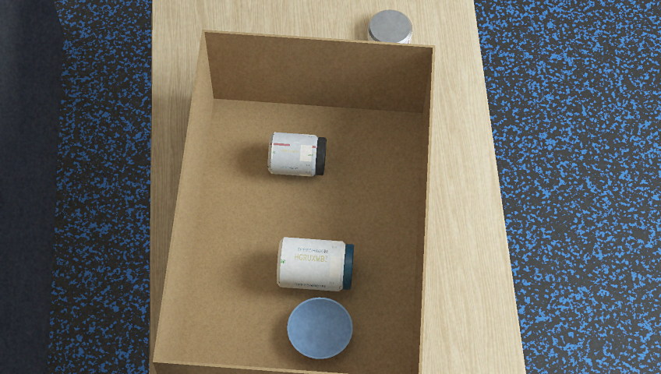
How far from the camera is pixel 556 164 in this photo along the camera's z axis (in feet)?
10.293

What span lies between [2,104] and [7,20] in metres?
0.204

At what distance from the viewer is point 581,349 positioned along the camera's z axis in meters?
2.906

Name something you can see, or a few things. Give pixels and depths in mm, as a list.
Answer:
- jar (315, 264): 2048 mm
- can (390, 27): 2331 mm

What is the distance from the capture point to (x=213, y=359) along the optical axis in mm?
2055

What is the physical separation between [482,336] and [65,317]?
4.037ft

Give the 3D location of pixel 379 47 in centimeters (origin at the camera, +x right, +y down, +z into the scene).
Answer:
(8.3, -24.0, 210.0)

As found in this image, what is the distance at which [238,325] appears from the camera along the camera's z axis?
2.083 metres

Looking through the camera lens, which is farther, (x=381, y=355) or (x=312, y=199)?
(x=312, y=199)

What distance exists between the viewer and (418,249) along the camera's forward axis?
2.068 m

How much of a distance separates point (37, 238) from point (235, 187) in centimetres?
80.4

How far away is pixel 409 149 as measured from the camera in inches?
88.39

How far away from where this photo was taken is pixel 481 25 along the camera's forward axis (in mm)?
3334

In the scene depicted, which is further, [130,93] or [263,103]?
[130,93]

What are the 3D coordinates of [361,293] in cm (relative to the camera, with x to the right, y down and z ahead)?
(5.3, 18.3, 211.3)

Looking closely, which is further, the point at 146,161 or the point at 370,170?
the point at 146,161

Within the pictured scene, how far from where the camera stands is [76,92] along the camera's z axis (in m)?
3.221

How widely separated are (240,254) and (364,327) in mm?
254
